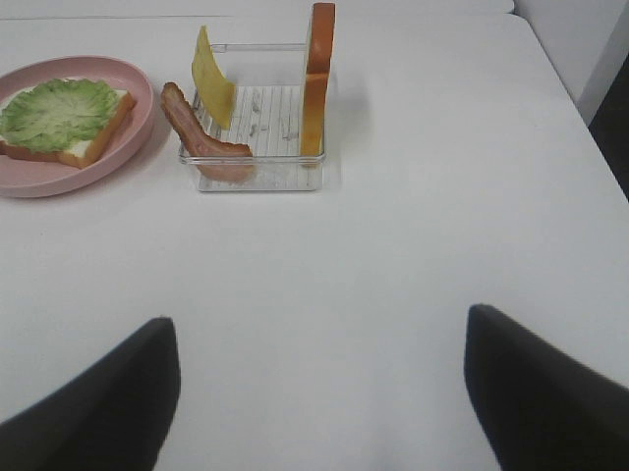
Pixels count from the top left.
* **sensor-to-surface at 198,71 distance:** 49.6 cm
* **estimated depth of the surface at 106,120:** 50.5 cm
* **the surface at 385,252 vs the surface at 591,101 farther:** the surface at 591,101
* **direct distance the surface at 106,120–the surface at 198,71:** 10.7 cm
